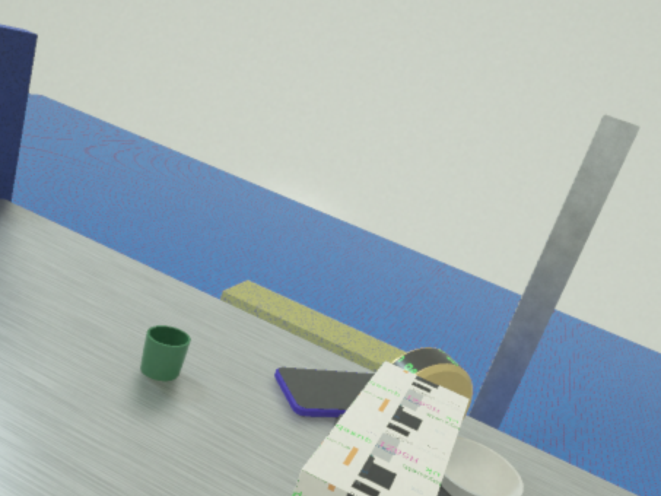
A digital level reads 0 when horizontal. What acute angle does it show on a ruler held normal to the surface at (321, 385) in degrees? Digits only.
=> 90
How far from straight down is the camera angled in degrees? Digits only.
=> 74
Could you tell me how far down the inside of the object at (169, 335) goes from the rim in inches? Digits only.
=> 1
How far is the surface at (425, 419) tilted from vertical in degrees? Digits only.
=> 90
